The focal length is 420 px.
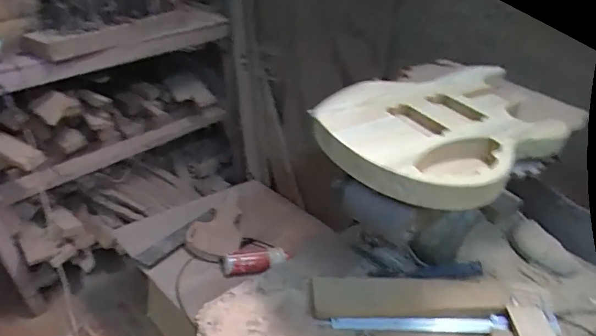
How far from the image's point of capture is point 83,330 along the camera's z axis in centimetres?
144.3

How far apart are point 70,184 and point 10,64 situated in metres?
0.469

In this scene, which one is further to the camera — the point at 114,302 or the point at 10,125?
the point at 114,302

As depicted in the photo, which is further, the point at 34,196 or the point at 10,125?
the point at 34,196

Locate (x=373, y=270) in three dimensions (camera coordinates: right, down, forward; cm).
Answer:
(14.8, 19.9, 82.4)

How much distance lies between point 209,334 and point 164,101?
1041 mm

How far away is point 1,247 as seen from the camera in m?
1.284

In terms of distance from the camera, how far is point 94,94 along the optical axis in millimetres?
1288

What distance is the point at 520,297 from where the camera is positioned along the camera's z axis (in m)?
0.759

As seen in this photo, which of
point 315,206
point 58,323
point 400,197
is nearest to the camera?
point 400,197

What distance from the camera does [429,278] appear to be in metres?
0.782

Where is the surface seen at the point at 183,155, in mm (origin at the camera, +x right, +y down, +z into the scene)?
(-491, -53, 1819)

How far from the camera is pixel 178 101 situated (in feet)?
5.176

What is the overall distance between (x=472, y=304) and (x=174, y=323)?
1077 millimetres

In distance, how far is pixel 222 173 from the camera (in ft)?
6.121

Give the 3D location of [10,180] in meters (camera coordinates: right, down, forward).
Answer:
(-0.852, 0.037, 1.253)

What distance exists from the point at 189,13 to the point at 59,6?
42.6 cm

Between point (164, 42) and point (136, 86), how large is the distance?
219 mm

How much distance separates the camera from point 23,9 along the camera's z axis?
1.074 metres

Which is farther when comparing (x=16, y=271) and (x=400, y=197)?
(x=16, y=271)

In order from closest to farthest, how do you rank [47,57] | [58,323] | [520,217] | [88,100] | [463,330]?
1. [463,330]
2. [520,217]
3. [47,57]
4. [88,100]
5. [58,323]

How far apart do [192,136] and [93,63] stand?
0.629 metres

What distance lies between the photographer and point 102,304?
151.3 cm
